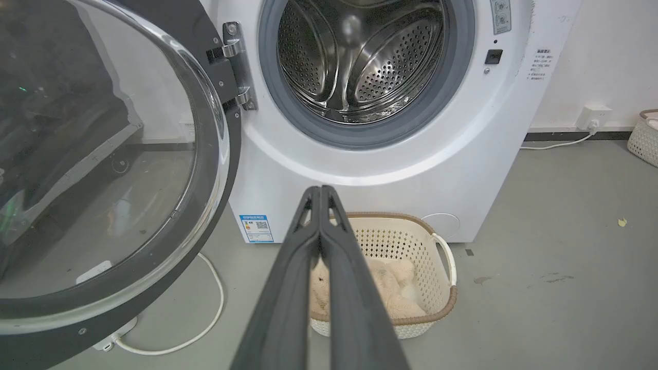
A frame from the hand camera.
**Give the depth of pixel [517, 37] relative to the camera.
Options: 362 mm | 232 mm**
362 mm

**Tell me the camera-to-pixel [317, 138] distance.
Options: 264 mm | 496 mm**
496 mm

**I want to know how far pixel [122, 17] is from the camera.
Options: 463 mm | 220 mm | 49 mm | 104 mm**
220 mm

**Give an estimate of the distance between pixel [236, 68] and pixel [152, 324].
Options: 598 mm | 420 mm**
598 mm

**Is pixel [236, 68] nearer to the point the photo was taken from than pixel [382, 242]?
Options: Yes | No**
Yes

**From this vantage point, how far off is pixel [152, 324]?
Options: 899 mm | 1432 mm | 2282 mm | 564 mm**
564 mm

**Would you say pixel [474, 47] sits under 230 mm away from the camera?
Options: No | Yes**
No

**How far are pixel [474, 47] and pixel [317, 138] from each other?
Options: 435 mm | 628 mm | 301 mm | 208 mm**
301 mm

